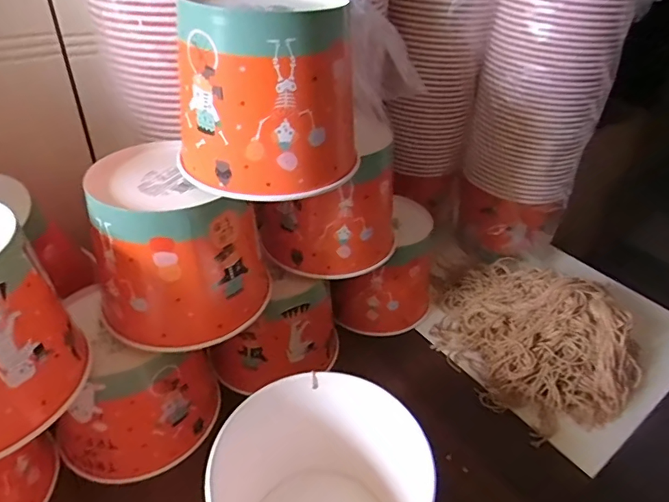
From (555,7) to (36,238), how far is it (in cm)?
63.4

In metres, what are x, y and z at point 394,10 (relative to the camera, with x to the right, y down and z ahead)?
(0.082, -0.322, 0.637)

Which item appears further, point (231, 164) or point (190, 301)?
point (190, 301)

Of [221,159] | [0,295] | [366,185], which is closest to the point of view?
[0,295]

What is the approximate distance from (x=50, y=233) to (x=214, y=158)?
23.6 cm

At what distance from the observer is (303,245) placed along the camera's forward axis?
514mm

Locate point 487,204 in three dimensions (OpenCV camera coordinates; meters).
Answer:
(0.243, -0.074, 0.747)

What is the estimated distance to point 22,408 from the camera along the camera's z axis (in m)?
0.385

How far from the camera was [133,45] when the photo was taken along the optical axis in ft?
1.470

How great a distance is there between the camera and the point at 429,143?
73.4 cm

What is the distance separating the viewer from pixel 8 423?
378 millimetres

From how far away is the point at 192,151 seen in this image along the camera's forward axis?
394 millimetres

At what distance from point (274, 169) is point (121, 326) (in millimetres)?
204

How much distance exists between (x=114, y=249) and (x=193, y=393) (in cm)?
17.5

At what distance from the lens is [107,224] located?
382 mm

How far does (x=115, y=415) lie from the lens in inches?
17.32

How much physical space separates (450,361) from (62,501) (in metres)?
0.444

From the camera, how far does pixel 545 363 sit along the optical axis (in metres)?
0.566

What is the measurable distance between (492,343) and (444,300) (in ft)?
0.399

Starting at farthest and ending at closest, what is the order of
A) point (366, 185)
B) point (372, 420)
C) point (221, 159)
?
1. point (366, 185)
2. point (372, 420)
3. point (221, 159)

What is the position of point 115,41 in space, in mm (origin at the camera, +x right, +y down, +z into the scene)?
(-201, -193, 449)

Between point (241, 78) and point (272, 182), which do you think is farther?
point (272, 182)
